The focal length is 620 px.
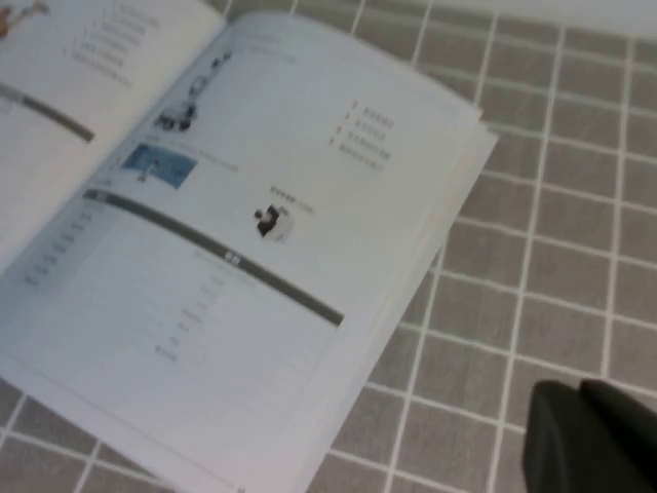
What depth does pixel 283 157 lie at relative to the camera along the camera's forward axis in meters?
0.375

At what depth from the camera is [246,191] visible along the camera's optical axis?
0.362 meters

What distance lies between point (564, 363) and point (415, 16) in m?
0.278

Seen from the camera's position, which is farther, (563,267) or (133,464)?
(563,267)

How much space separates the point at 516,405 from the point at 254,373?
0.141m

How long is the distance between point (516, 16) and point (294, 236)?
0.261 metres

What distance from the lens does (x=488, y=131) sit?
1.380 feet

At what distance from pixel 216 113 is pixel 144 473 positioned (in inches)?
8.41

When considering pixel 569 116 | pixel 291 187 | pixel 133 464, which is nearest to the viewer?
pixel 133 464

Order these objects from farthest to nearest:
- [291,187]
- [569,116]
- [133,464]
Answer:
[569,116] → [291,187] → [133,464]

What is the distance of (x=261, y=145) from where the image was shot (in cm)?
37.7

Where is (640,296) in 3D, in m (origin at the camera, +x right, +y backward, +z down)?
(0.182, -0.364, 0.021)

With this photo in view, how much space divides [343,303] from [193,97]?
174 mm

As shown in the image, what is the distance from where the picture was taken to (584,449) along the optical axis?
0.090 meters

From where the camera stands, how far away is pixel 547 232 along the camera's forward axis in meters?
0.384

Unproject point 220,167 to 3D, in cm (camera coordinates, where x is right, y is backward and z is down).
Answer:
(-6.3, -36.8, -5.4)

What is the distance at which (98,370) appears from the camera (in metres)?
0.327

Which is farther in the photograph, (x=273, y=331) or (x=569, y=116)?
(x=569, y=116)

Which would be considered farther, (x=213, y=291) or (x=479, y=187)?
(x=479, y=187)

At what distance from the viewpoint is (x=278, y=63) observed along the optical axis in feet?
1.333

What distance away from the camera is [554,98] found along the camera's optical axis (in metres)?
0.435

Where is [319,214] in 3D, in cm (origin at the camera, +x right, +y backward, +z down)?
(-0.4, -36.3, -2.7)

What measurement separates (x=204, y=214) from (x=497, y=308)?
0.176 metres
